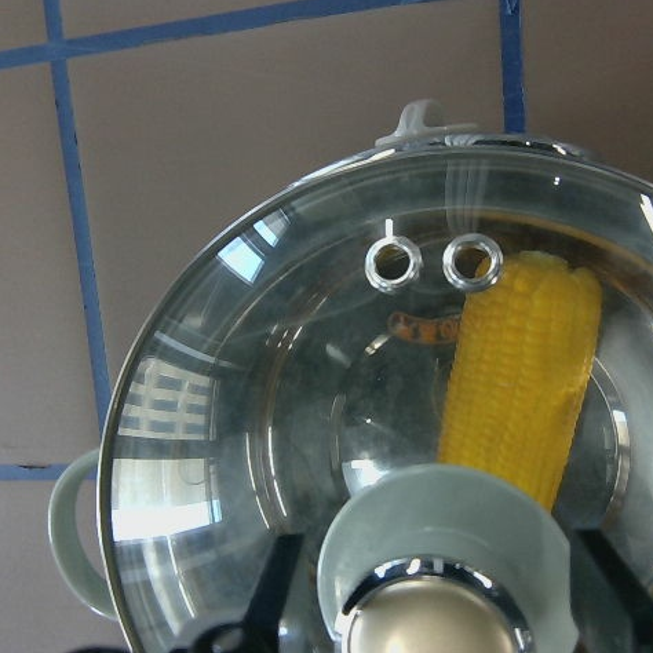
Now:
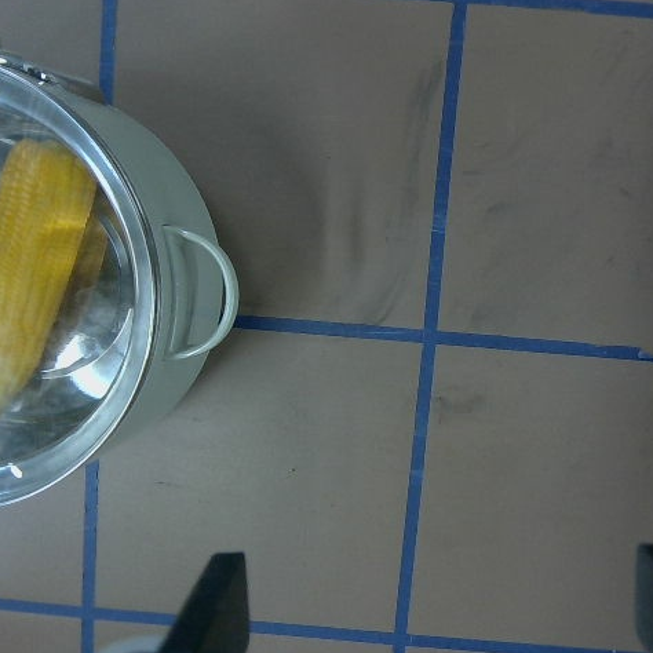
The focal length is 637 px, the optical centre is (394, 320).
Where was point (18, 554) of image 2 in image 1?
out of view
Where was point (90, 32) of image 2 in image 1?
[486, 75]
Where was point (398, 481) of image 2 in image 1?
out of view
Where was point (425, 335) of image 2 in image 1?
out of view
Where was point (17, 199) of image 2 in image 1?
[516, 358]
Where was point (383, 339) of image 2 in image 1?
out of view
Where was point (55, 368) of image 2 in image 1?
hidden
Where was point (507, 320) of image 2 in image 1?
out of view
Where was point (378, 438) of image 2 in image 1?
out of view
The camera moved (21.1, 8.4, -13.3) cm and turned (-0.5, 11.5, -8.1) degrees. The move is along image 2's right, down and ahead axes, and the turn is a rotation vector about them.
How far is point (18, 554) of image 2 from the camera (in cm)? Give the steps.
Same point in image 1: out of view, so can't triangulate
Estimated depth ~ 48.9 cm
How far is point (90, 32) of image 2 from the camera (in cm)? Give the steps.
Same point in image 1: (486, 75)
Lens distortion: small
With the camera's turn undone = (486, 75) rotated by (0.5, -11.5, 8.1) degrees = (392, 78)
Shift in x = 392 - 90 = 302 px
Pixels from centre = 392 - 394 = -2 px
Depth = (focal length * move right - pixels from centre * move ahead) / shift = (637 * 21.1 - (-2) * (-13.3)) / 302 = (13440.7 - 26.6) / 302 = 13414.1 / 302 = 44.4 cm
